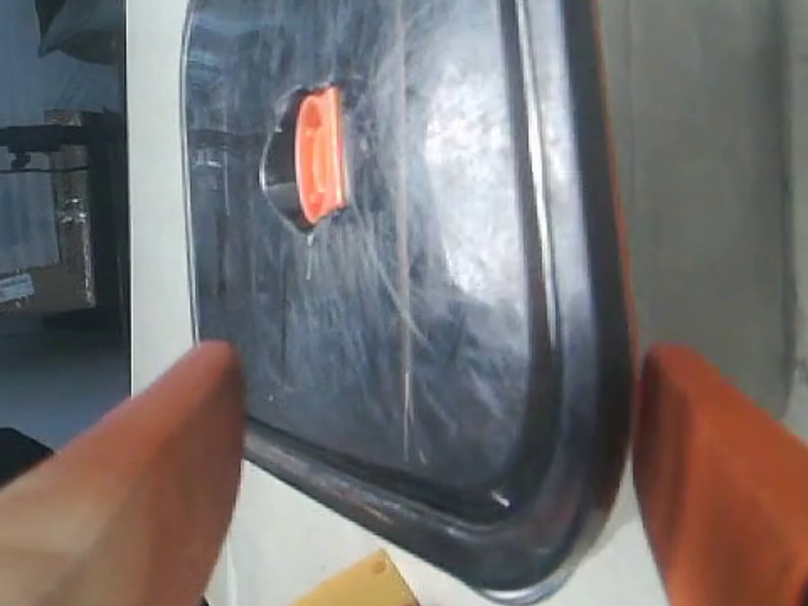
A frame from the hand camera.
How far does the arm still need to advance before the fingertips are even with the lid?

2.4 centimeters

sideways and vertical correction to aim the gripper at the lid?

0.3 centimeters right, 4.4 centimeters up

